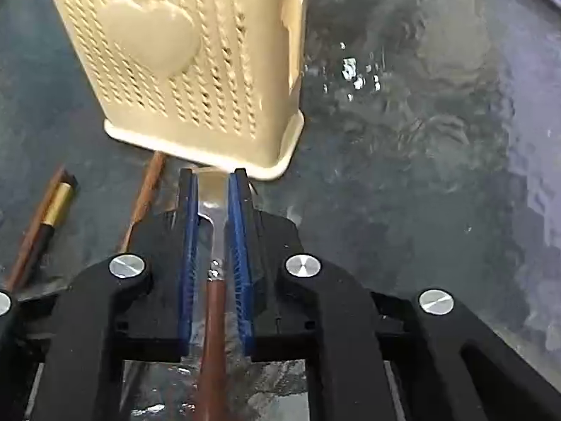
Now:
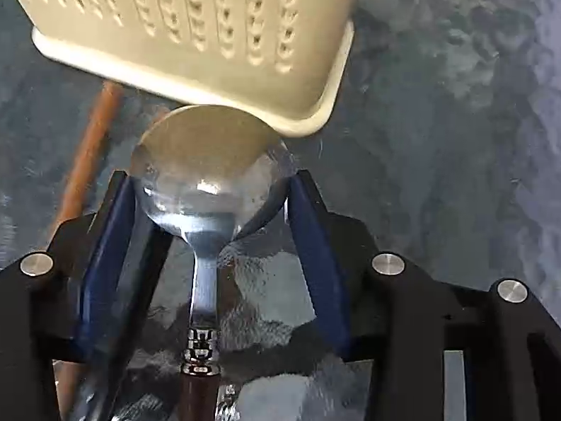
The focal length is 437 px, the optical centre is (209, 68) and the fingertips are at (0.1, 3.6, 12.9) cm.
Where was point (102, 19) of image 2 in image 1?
[155, 113]
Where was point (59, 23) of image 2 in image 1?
[125, 117]
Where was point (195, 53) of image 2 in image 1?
[208, 131]
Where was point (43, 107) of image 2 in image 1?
[114, 170]
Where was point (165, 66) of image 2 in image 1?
[191, 140]
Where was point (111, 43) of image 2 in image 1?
[159, 128]
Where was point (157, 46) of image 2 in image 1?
[187, 128]
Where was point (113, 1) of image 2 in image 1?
[163, 103]
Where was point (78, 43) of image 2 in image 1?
[135, 130]
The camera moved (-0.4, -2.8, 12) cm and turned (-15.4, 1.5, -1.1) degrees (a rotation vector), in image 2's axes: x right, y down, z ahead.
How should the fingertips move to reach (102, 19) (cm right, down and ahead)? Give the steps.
In image 1: (155, 113)
Lens distortion: small
Without the rotation = (155, 113) rotated by (15.4, -1.5, 1.1) degrees = (143, -7)
Parallax in x = 143 − 102 = 41 px
Pixels from centre = 143 − 209 = -66 px
Depth = (focal length × move right − pixels from centre × move ahead) ÷ parallax = (437 × (-0.4) − (-66) × 12) ÷ 41 = (-174.8 − (-792)) ÷ 41 = 617.2 ÷ 41 = 15.1 cm
Right of the camera = (x − centre x) × depth ÷ focal length = (102 − 209) × 15.1 ÷ 437 = -3.7 cm
Down from the camera = (y − centre y) × depth ÷ focal length = (19 − 68) × 15.1 ÷ 437 = -1.7 cm
Offset = (right, down, depth) − fingertips = (-3.7, -1.7, 15.1) − (0.1, 3.6, 12.9) = (-3.8, -5.3, 2.2) cm
Between the fingers? no
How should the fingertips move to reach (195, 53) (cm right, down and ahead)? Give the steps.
In image 1: (208, 131)
Lens distortion: small
Without the rotation = (208, 131) rotated by (15.4, -1.5, 1.1) degrees = (196, 13)
Parallax in y = 13 − 53 = -40 px
Pixels from centre = 13 − 68 = -55 px
Depth = (focal length × move down − pixels from centre × move ahead) ÷ parallax = (437 × (-2.8) − (-55) × 12) ÷ (-40) = (-1223.6 − (-660)) ÷ (-40) = -563.6 ÷ (-40) = 14.1 cm
Right of the camera = (x − centre x) × depth ÷ focal length = (195 − 209) × 14.1 ÷ 437 = -0.5 cm
Down from the camera = (y − centre y) × depth ÷ focal length = (53 − 68) × 14.1 ÷ 437 = -0.5 cm
Offset = (right, down, depth) − fingertips = (-0.5, -0.5, 14.1) − (0.1, 3.6, 12.9) = (-0.6, -4.1, 1.2) cm
Between the fingers? no
